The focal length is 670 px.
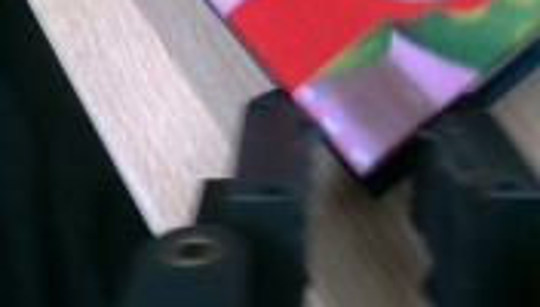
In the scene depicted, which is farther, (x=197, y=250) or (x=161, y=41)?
(x=161, y=41)

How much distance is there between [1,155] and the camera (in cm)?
21.8

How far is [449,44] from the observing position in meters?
0.084

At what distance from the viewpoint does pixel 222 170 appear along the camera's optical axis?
0.364ft

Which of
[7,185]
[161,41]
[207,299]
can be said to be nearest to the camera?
[207,299]

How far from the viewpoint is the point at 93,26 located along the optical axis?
0.135m

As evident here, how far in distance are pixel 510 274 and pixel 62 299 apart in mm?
167

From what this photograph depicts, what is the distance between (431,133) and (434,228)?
1.2cm

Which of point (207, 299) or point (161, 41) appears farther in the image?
point (161, 41)

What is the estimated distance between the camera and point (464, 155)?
0.076 meters

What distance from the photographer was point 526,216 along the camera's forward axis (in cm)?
6.9

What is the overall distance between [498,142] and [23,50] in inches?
7.40

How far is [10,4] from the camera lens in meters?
0.232

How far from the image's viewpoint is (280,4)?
9.1 centimetres

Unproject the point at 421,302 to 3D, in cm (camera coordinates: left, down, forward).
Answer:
(-2.5, 2.4, 10.9)

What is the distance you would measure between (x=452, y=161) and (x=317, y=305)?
0.046 metres

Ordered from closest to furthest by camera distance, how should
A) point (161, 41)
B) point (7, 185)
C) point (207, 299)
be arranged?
point (207, 299)
point (161, 41)
point (7, 185)

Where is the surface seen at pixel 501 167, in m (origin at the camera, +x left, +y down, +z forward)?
(-0.026, 0.001, 0.073)

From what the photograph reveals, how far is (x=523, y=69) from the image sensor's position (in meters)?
0.105

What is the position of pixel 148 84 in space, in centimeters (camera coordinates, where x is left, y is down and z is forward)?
(2.3, -1.4, 12.9)

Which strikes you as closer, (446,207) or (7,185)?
(446,207)

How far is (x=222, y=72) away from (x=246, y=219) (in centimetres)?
5.9
